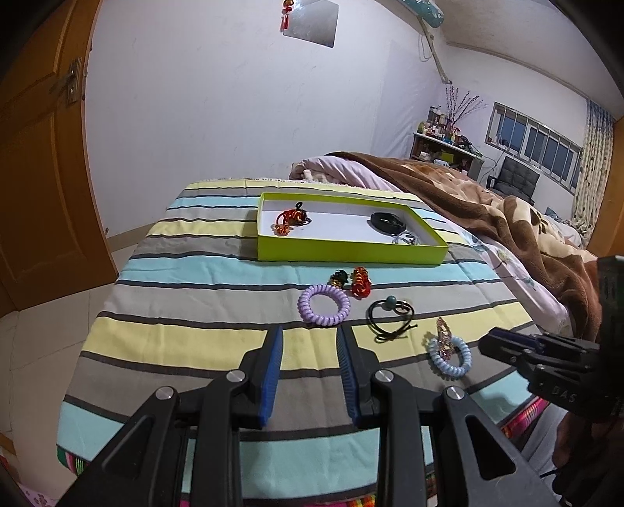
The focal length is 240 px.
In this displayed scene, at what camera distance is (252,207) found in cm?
40.9

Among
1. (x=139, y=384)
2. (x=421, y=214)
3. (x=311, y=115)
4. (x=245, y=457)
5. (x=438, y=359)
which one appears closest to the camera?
(x=245, y=457)

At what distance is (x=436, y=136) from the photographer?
204.2cm

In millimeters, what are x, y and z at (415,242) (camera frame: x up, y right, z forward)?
(42, 174, 361)

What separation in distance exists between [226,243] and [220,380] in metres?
0.26

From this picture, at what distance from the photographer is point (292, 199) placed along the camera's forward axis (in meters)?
0.40

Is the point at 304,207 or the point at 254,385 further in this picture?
the point at 304,207

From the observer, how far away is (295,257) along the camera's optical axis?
11.45 inches

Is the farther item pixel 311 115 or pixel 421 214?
pixel 311 115

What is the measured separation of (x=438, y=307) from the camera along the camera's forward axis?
26.1 centimetres

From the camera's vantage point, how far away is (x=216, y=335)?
0.20 metres

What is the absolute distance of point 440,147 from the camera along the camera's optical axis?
2.09 metres

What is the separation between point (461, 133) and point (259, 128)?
225.4 cm

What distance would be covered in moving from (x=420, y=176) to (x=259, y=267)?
826 millimetres

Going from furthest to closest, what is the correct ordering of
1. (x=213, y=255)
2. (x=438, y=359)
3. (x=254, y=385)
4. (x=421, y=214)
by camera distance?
(x=421, y=214)
(x=213, y=255)
(x=438, y=359)
(x=254, y=385)

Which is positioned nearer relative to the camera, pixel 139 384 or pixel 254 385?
pixel 254 385

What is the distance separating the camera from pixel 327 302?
249 millimetres

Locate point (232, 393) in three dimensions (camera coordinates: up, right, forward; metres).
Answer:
(-0.042, -0.026, 0.071)

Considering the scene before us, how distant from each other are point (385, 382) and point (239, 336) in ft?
0.51

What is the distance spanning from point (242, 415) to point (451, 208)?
0.87 metres

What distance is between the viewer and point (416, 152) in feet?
7.20

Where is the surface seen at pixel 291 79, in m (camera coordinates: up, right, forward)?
(1.139, -0.100, 1.114)

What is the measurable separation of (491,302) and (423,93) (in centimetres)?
260.4
